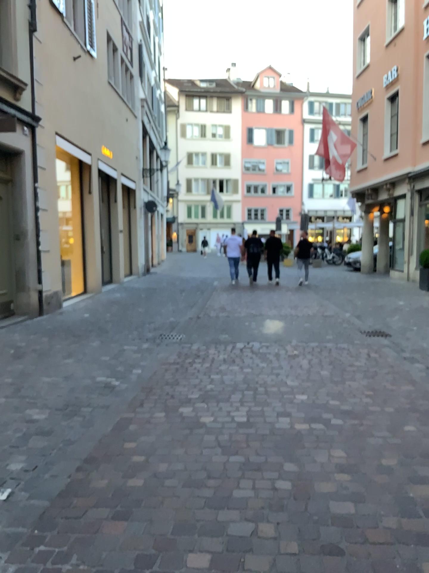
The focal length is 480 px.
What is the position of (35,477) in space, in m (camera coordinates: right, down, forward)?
(-1.01, 1.12, 2.74)

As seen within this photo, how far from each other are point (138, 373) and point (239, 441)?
6.42 feet

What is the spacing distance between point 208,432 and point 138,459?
1.85 feet

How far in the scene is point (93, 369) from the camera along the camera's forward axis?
196 inches

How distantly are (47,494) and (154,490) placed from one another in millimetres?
566

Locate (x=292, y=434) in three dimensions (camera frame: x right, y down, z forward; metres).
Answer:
(0.53, 1.03, 3.22)

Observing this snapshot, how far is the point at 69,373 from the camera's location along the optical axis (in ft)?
15.7

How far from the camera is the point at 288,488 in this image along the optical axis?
2506 millimetres

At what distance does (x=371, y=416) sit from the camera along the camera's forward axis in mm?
3543

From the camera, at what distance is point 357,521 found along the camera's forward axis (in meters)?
2.20

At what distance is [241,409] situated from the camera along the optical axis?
373 centimetres

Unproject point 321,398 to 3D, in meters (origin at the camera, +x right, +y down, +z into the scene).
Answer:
(0.89, 0.97, 3.95)

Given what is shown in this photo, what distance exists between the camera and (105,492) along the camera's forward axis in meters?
2.53

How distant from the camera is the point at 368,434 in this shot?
3.22 meters

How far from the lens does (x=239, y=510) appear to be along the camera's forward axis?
7.56ft
